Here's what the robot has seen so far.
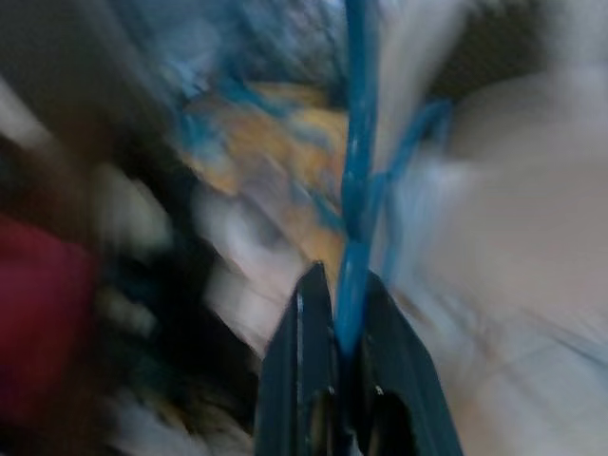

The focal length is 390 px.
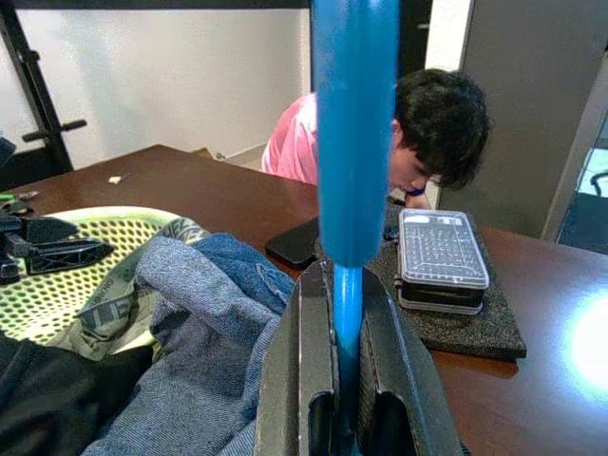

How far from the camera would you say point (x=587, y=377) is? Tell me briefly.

36.1 cm, roughly.

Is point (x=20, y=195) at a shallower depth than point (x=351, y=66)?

No

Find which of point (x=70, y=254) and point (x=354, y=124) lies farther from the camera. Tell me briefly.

Looks like point (x=70, y=254).

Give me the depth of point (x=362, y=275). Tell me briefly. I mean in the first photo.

Maybe 8.0 cm.

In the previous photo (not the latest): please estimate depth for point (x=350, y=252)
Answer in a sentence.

Its depth is about 8.2 cm.

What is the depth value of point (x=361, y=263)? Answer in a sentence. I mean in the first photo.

I'd say 8.1 cm.

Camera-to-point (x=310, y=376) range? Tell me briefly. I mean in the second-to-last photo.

6.7 cm or so.

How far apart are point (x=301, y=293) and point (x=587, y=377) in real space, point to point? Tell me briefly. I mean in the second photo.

About 40.6 cm.

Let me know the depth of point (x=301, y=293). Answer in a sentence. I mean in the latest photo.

I'd say 8.6 cm.

